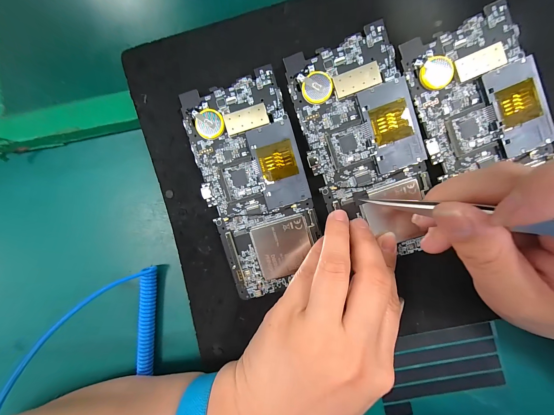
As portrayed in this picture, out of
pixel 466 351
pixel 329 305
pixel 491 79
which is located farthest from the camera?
pixel 466 351

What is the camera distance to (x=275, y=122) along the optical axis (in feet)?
0.533

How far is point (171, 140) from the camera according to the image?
0.582ft

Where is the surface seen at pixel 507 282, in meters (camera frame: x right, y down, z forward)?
(0.102, 0.033, 0.103)

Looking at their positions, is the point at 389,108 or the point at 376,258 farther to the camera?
the point at 389,108

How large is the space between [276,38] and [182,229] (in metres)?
0.156

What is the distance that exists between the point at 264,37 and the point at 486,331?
27.1 centimetres

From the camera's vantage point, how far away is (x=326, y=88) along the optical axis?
0.157m

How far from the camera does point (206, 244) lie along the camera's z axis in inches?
7.32

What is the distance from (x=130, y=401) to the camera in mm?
158

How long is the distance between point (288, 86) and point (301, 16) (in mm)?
47

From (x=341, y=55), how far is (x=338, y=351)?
17.8 centimetres

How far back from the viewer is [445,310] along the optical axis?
0.174 metres

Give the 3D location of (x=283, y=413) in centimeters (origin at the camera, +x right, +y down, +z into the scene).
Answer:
(0.3, 10.5, 11.9)

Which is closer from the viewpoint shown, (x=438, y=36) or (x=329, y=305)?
(x=329, y=305)

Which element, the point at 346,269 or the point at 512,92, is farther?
the point at 512,92

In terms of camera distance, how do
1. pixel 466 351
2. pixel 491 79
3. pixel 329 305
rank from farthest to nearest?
pixel 466 351, pixel 491 79, pixel 329 305

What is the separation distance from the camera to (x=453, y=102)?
0.509ft

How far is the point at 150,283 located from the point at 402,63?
247 millimetres

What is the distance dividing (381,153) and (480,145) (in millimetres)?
66

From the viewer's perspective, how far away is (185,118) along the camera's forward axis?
166 millimetres

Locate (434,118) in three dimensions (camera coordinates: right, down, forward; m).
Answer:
(0.106, -0.060, 0.157)

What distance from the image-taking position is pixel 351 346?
11.6cm
